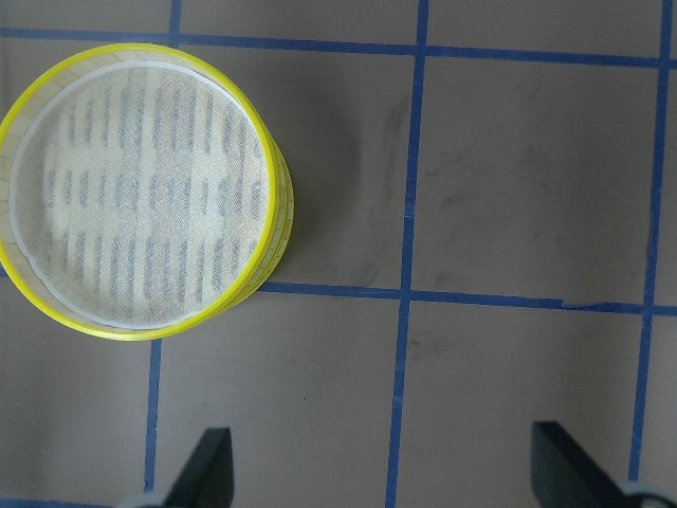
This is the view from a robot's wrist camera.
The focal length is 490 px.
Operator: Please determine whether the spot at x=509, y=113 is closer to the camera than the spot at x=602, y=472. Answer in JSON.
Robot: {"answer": false}
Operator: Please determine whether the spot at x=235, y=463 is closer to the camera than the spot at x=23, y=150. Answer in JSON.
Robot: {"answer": false}
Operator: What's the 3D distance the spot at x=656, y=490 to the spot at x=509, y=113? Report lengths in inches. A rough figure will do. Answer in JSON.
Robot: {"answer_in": 16}
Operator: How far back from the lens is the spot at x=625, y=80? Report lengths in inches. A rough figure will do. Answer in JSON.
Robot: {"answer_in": 19}
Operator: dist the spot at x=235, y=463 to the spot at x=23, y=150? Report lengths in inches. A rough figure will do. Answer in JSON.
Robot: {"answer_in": 13}
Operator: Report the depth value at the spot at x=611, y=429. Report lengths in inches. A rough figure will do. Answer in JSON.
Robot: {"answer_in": 19}
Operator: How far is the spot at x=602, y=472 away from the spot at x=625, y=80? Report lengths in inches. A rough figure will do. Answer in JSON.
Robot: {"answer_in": 18}
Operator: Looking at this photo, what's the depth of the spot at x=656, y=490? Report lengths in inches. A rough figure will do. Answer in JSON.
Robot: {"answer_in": 19}
